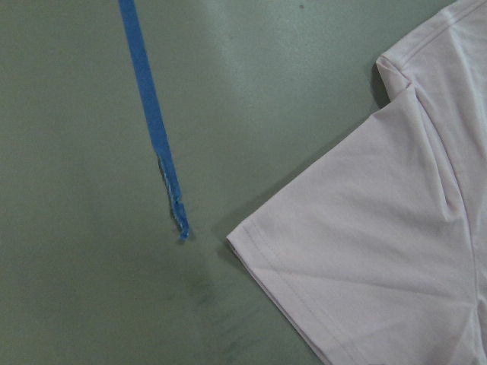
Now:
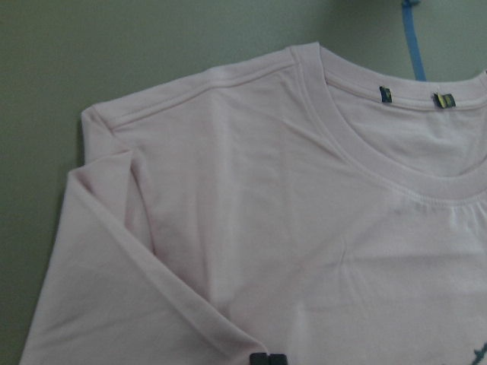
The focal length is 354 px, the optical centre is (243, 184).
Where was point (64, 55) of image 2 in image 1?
[352, 21]
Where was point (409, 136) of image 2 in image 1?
out of view
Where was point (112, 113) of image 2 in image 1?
[393, 58]
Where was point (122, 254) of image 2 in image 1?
[429, 151]
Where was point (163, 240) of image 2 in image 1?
[448, 139]
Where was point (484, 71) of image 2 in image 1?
out of view
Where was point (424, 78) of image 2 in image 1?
out of view
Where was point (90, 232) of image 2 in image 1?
[407, 140]
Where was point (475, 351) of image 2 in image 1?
out of view
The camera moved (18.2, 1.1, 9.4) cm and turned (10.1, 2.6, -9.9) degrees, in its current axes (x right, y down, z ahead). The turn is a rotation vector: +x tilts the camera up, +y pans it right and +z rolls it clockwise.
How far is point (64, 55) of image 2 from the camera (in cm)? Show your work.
Match in image 1: (352, 21)
Lens distortion: small
Without the rotation = (352, 21) rotated by (-10.1, -2.6, 9.9) degrees = (348, 111)
Shift in x = 348 - 64 = 284 px
Pixels from centre = 348 - 243 = 105 px
Depth = (focal length * move right - pixels from centre * move ahead) / shift = (354 * 18.2 - 105 * 9.4) / 284 = (6442.8 - 987) / 284 = 5455.8 / 284 = 19.2 cm
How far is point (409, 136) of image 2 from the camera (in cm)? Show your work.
Match in image 1: out of view, so can't triangulate
Depth ~ 24.4 cm
